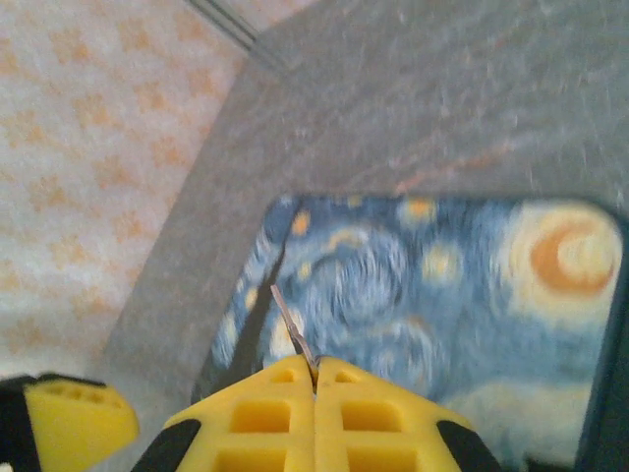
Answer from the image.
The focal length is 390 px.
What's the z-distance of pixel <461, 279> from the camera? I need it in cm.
11.9 cm.
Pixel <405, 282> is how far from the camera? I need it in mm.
133 mm.
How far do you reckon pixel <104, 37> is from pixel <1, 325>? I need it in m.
0.466 m.
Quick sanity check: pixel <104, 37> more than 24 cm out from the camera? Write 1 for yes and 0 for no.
1
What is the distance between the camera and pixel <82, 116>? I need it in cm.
59.1 cm.
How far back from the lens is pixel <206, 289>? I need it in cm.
41.0 cm.
